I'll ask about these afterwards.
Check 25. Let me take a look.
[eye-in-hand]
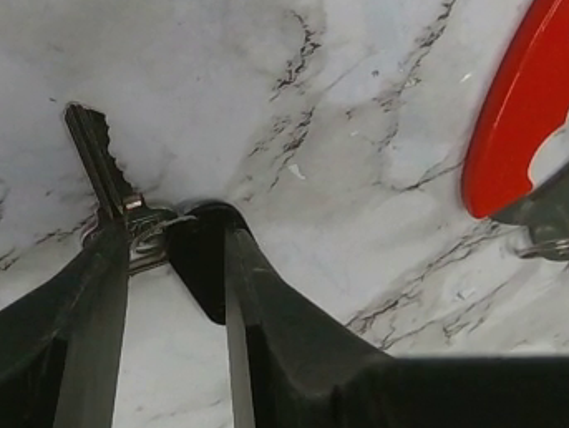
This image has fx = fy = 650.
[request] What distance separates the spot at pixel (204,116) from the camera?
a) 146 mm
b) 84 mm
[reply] a
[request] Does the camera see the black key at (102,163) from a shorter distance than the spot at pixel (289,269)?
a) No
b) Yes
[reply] b
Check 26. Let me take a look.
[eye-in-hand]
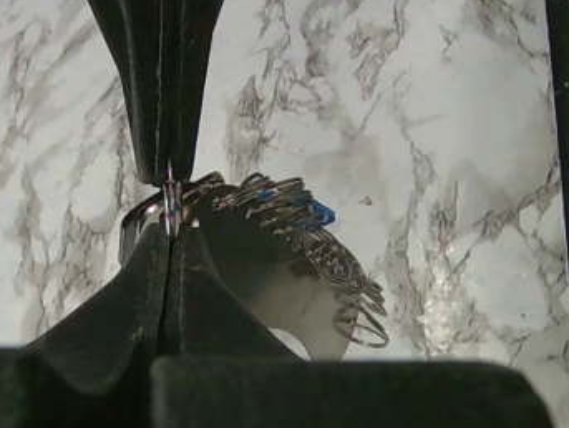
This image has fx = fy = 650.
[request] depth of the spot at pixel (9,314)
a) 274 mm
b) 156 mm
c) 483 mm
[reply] c
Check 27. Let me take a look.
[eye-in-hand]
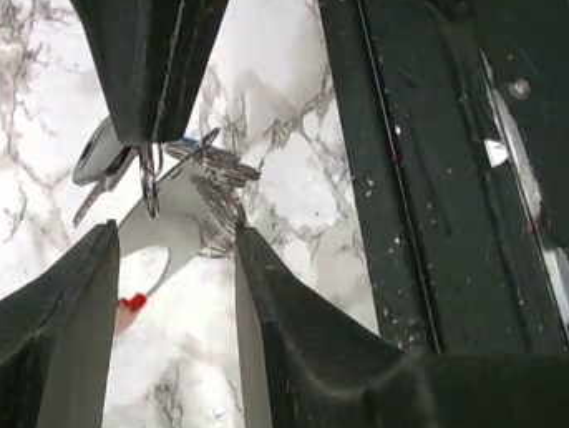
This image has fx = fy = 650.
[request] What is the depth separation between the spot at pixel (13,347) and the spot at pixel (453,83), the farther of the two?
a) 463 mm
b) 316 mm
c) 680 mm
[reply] b
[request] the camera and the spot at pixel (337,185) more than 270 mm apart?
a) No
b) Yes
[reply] b
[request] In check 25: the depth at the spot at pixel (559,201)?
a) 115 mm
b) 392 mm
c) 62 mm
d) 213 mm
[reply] d
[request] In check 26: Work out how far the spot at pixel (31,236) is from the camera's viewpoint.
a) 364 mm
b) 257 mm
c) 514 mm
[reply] c
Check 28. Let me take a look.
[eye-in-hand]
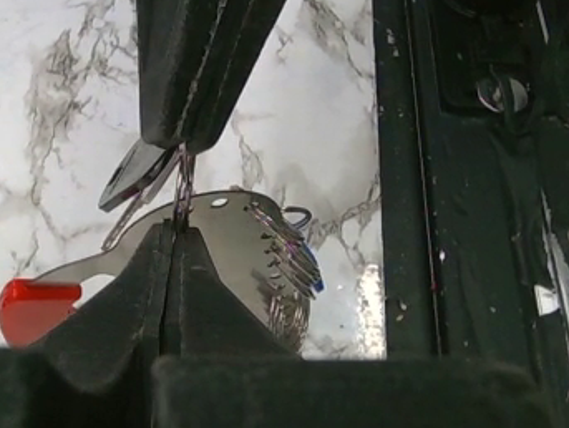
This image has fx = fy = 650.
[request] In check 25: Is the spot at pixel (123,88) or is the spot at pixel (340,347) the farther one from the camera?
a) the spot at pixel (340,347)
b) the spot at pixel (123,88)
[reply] b
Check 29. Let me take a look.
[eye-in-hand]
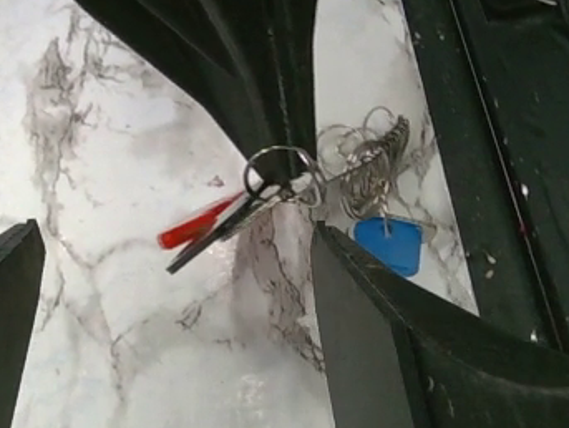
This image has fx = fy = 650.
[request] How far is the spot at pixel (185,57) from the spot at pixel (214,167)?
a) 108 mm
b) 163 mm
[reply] b
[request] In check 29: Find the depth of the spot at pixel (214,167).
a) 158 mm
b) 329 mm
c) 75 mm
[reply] b
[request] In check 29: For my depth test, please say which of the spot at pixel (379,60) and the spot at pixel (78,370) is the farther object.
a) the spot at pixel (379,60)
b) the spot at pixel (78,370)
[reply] a
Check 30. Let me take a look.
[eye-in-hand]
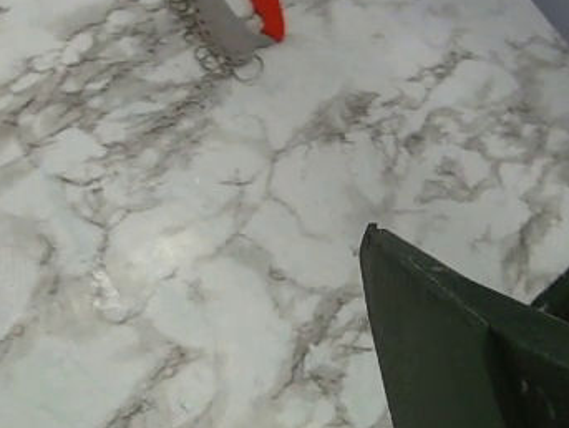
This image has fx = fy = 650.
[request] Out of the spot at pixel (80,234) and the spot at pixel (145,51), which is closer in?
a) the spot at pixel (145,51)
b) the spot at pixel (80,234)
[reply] b
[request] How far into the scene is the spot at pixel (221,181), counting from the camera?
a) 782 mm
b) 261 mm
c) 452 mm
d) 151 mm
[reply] c
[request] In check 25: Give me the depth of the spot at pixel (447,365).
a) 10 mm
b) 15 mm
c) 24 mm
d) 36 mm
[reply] d
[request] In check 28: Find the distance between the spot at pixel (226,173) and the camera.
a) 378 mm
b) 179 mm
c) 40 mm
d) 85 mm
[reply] a
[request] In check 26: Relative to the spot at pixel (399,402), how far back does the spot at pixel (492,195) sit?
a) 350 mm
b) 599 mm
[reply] a
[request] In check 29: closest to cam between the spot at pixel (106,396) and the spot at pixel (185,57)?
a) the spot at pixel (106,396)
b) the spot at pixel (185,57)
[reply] b
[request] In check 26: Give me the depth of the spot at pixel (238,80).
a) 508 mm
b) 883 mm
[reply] a
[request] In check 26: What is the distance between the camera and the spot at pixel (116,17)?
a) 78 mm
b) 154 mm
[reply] b
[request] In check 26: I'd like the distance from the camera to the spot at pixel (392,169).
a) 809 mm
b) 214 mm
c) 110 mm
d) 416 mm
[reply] d
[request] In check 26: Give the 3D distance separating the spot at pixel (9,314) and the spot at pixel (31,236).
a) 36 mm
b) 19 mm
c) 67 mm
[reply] c
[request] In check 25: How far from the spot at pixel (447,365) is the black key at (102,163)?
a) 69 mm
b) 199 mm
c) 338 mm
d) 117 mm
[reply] d
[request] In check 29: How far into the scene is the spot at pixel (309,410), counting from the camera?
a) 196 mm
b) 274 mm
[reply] b
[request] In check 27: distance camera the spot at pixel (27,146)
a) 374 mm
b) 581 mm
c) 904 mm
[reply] a
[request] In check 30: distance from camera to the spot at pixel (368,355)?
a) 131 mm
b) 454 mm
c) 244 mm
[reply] b
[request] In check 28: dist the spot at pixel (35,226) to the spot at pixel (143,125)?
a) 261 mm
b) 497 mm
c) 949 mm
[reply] a
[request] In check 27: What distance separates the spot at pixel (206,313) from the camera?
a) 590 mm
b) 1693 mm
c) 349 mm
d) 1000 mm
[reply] c
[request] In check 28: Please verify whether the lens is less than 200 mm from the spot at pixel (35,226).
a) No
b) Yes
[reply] a
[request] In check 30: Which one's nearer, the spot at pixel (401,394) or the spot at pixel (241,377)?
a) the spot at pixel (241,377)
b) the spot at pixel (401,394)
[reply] b
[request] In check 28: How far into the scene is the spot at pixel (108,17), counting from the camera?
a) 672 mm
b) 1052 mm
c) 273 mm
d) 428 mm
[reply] d
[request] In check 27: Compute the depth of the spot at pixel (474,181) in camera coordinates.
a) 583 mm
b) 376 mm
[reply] b
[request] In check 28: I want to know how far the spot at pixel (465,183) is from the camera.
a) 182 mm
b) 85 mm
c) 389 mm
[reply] c
